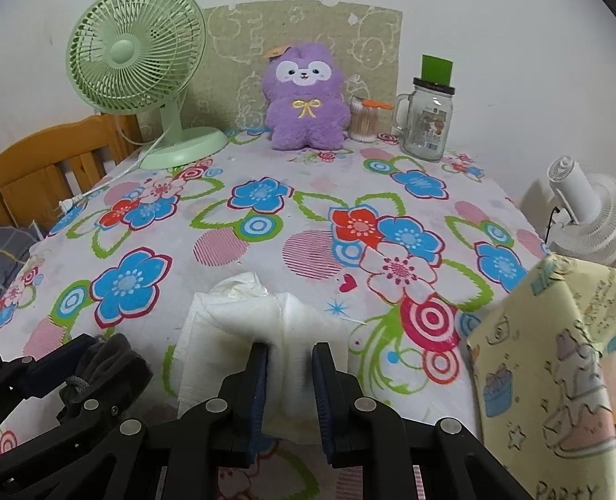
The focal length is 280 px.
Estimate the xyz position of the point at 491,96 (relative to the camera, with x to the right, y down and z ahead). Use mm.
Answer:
(413, -356, 461)

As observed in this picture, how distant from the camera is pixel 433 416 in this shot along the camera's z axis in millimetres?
138

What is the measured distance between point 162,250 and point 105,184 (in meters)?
0.262

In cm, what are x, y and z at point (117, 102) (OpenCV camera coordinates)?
(-26.4, -22.4, 29.4)

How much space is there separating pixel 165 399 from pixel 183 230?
0.179 meters

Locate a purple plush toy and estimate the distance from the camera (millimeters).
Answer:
(305, 97), 396 millimeters

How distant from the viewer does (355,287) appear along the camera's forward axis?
0.217 meters

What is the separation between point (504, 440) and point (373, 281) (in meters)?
0.157

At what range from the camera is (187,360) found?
0.342ft

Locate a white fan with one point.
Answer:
(587, 215)

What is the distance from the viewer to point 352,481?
11.0 cm

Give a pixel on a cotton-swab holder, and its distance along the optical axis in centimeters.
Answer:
(364, 122), 46.3 centimeters

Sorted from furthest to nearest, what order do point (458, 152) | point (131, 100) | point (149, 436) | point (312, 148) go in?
point (458, 152), point (312, 148), point (131, 100), point (149, 436)

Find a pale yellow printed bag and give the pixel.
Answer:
(555, 379)

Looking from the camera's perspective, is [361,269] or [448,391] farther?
[361,269]

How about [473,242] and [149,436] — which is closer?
[149,436]

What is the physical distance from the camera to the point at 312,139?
0.428 m

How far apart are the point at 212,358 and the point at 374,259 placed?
171 mm

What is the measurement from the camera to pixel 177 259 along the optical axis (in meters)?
0.237

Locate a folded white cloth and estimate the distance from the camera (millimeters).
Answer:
(241,320), 114 millimeters

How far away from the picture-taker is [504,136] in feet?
1.691

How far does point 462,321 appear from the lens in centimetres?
19.2
